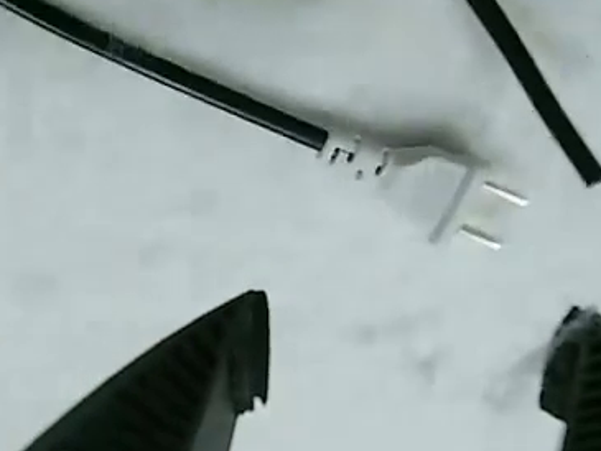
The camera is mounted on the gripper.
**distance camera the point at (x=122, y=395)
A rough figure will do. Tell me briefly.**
Somewhere near 10 centimetres.

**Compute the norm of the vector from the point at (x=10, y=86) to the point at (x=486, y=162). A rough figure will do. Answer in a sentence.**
I get 12 centimetres.

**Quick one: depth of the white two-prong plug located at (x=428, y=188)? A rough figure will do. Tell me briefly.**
Looks like 20 centimetres.

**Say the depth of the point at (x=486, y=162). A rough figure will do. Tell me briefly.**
Maybe 20 centimetres.

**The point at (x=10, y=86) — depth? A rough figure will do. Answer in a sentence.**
It's 16 centimetres away.

